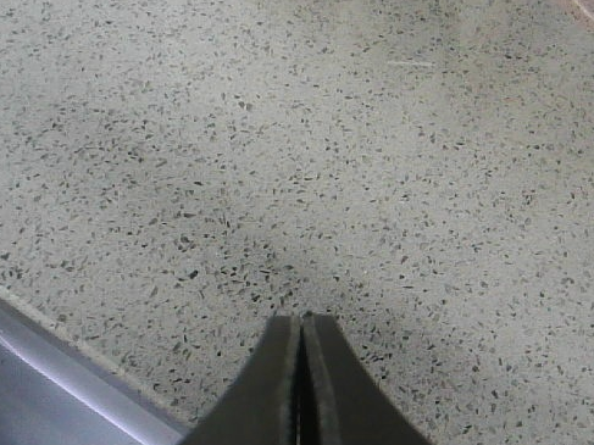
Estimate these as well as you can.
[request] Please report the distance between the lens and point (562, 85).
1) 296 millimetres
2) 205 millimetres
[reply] 1)
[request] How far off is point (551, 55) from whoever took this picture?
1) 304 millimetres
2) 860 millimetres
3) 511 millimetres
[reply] 1)
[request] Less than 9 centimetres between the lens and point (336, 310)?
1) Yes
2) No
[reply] 2)
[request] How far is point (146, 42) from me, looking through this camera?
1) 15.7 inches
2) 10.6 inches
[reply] 2)
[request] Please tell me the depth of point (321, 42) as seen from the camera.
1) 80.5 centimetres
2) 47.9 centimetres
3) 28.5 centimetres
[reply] 3)
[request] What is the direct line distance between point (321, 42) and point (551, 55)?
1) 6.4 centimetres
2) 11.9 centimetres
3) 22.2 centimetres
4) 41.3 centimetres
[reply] 2)
